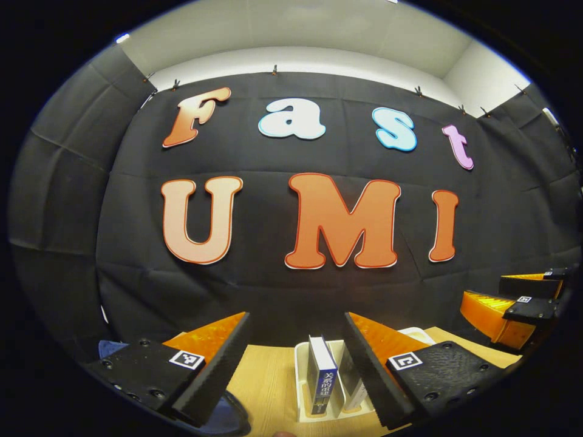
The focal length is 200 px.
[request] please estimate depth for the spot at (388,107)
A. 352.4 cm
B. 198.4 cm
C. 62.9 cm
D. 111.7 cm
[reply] C.
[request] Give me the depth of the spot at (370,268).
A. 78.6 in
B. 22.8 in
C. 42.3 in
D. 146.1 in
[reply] B.
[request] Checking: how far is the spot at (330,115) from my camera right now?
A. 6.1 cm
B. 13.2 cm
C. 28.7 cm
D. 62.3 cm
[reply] D.
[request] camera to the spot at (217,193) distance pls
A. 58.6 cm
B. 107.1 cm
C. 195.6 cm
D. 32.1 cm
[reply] A.
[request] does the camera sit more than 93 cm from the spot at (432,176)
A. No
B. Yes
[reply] A.
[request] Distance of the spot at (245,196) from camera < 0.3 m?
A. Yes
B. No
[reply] B.
